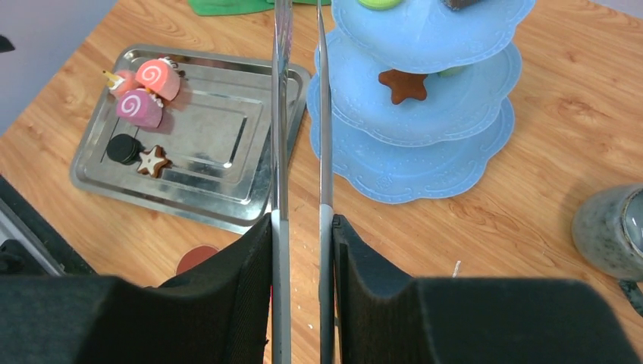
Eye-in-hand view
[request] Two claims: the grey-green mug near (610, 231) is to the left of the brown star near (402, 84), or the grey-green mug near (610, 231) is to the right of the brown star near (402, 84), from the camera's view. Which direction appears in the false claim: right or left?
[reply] Left
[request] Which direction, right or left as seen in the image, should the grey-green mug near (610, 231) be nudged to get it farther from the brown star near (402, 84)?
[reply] Right
